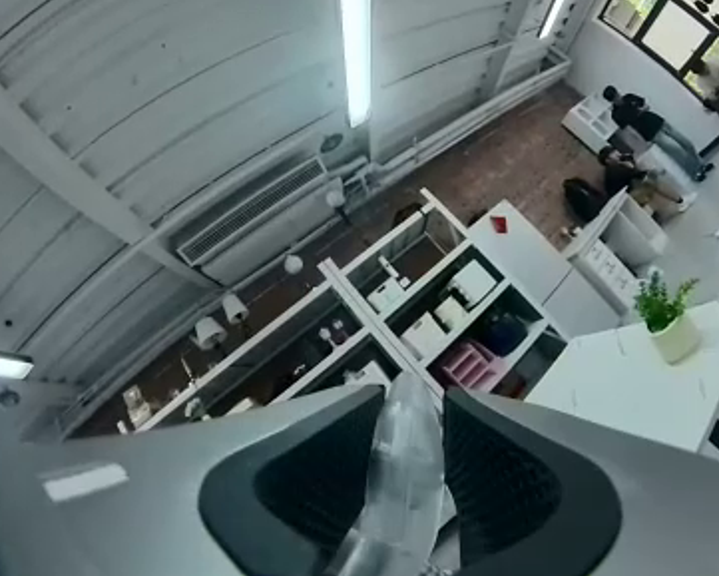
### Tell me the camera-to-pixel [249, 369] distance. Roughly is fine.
2.6 meters

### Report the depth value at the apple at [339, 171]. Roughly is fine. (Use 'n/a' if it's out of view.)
n/a

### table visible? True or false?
True

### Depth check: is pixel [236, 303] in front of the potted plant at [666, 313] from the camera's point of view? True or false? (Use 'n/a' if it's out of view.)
False

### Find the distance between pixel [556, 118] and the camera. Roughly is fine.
3.3 meters

